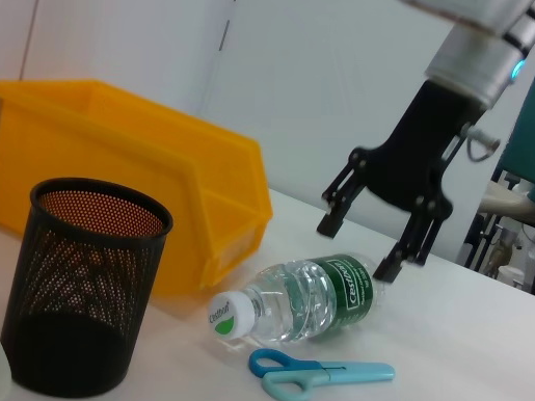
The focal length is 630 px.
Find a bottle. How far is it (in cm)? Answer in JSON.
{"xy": [299, 299], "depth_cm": 47.3}
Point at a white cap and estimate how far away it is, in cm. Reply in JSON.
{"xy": [232, 316], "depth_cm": 43.1}
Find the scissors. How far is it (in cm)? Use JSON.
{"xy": [306, 373], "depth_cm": 44.9}
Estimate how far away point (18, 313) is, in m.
0.356
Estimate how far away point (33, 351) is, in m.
0.354
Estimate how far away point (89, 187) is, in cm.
39.9
